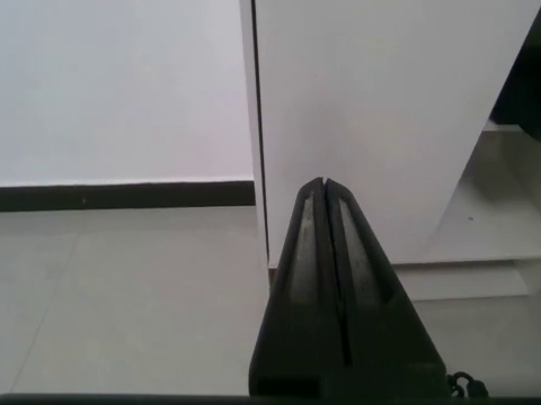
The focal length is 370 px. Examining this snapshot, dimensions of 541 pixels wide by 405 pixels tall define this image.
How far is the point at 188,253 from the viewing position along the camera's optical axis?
631 millimetres

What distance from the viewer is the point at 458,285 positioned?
57.4cm

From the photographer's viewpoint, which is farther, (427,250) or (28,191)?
(28,191)

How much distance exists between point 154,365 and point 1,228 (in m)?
0.397

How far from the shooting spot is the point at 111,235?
2.157 feet

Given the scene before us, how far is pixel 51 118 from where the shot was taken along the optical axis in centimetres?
57.1

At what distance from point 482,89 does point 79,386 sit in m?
0.590

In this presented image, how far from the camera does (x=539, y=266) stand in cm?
53.5

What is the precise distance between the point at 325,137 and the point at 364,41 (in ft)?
0.293

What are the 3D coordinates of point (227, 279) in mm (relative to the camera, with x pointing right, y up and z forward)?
(-71, -126, 599)

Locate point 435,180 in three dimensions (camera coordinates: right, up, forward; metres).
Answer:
(0.172, 0.023, 0.370)

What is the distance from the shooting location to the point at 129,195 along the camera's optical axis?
0.669 m

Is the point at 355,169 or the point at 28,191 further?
the point at 28,191

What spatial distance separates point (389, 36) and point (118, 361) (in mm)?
525

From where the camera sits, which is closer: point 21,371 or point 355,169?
point 355,169

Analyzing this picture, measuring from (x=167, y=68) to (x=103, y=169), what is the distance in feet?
0.740

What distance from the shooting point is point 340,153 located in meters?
0.342

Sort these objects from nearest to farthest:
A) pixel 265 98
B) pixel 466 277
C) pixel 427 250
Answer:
pixel 265 98 < pixel 427 250 < pixel 466 277

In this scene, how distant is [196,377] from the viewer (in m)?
0.502

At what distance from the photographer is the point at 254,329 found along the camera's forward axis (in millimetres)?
545

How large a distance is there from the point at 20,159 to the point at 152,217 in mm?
227

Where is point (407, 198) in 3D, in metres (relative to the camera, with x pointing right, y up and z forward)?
(0.149, 0.004, 0.388)

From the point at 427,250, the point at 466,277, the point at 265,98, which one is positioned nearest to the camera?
the point at 265,98
